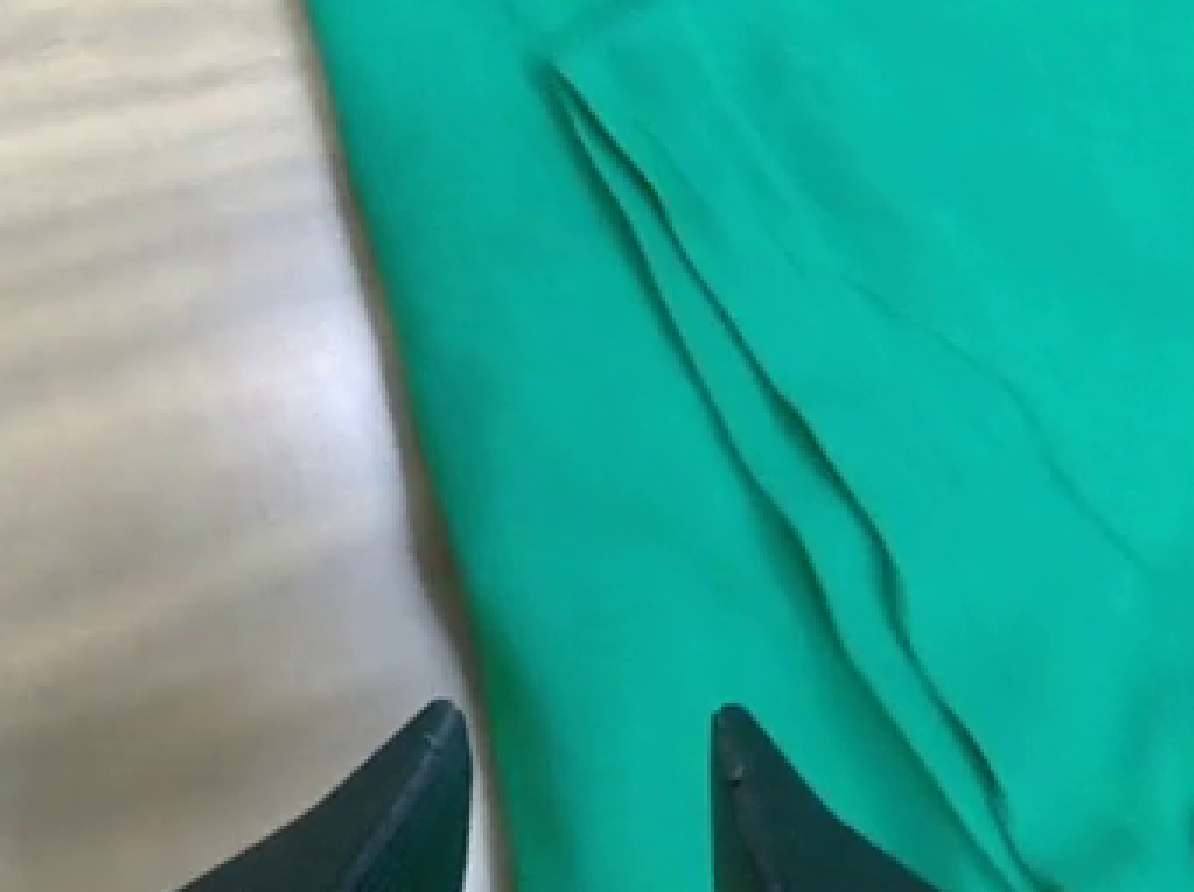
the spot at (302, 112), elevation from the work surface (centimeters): 0
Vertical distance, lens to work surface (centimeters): 19
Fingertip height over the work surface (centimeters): 5
